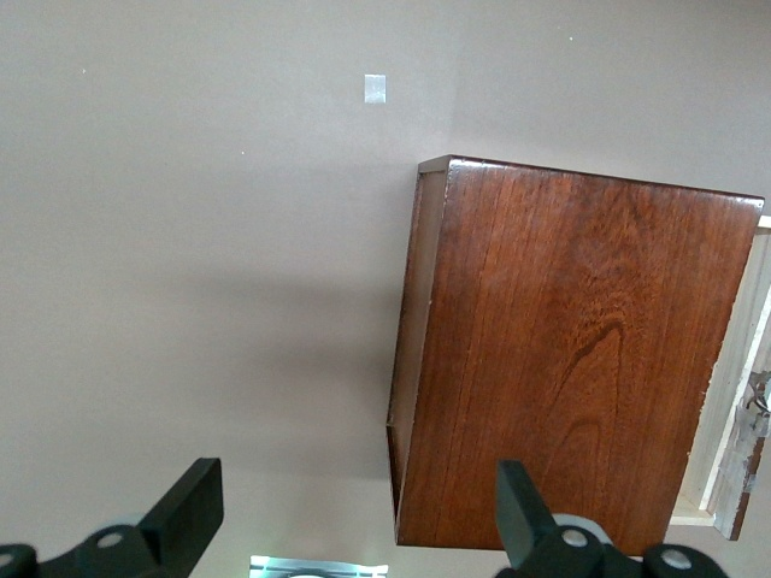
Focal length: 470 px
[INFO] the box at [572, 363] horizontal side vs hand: Right.
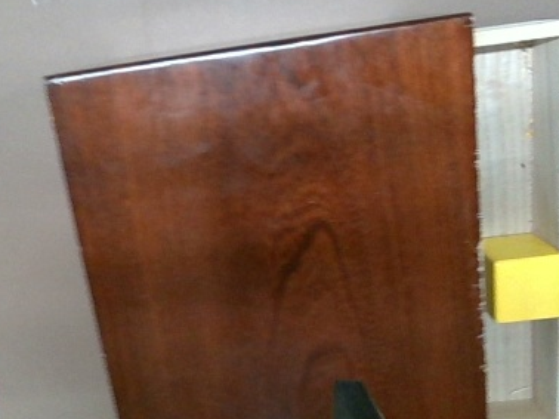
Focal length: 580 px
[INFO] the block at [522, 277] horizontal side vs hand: Right.
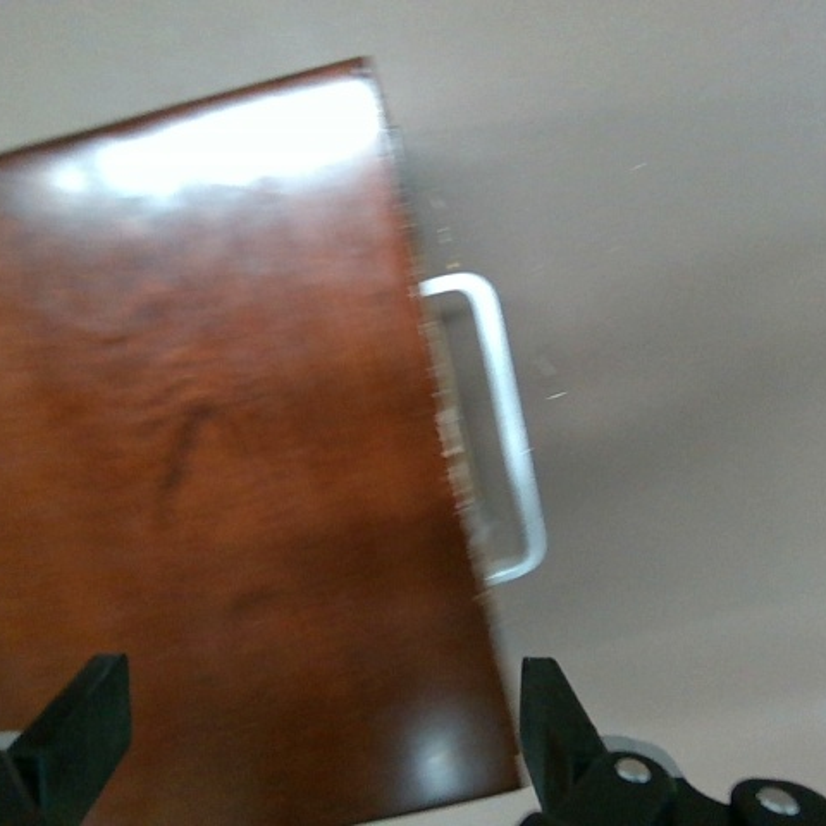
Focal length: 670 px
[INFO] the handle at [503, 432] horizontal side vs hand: Right.
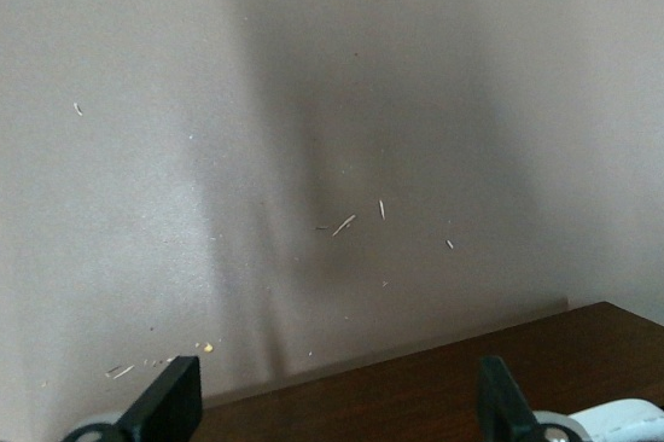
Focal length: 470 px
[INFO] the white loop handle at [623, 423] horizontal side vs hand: Right.
